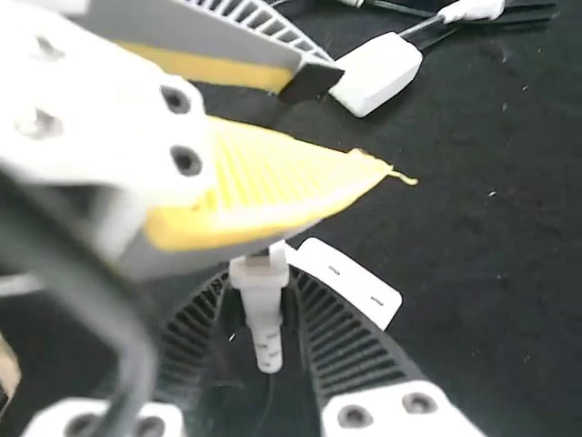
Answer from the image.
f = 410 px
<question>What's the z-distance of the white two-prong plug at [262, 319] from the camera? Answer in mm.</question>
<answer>119</answer>
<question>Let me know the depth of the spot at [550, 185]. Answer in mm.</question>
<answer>220</answer>
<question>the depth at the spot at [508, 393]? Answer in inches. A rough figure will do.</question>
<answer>7</answer>
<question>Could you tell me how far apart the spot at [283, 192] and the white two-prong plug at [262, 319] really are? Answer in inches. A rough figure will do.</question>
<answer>2</answer>
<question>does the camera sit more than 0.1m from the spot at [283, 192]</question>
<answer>no</answer>
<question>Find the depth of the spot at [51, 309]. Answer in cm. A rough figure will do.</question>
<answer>18</answer>
